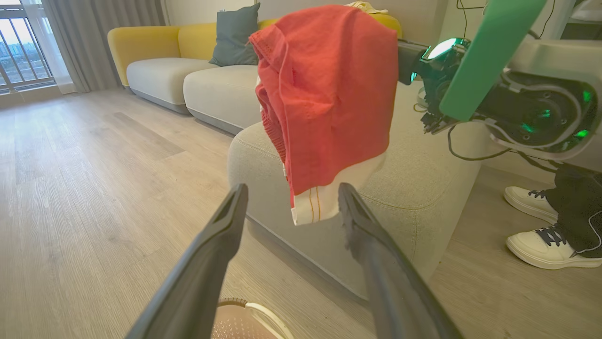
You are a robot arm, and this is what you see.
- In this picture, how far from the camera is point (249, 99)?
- 1174 mm
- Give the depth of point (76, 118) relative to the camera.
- 1836 mm
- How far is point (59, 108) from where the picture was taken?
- 2104 mm
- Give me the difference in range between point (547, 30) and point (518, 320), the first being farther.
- 606 mm
